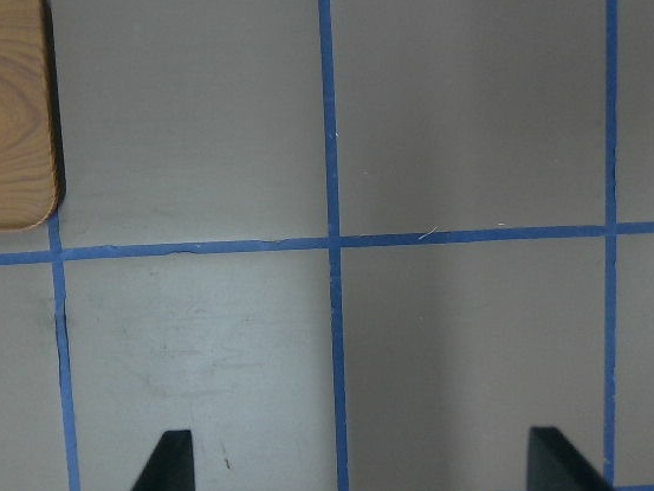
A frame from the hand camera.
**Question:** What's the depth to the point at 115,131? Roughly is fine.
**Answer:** 0.46 m

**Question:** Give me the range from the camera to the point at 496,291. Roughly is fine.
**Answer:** 0.48 m

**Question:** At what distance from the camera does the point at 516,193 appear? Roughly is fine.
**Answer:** 0.48 m

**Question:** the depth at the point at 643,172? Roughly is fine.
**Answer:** 0.48 m

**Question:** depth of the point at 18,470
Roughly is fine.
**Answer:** 0.48 m

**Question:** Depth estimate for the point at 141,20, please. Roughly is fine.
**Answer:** 0.45 m

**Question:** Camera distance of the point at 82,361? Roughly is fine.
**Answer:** 0.48 m

